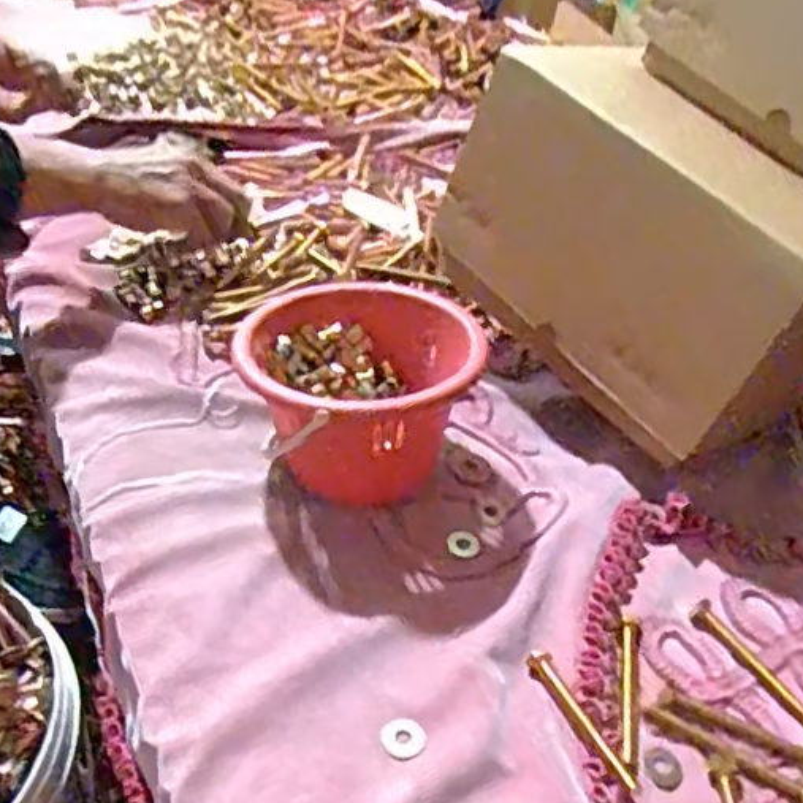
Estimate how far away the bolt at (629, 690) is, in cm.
55.3
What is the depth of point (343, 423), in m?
0.602
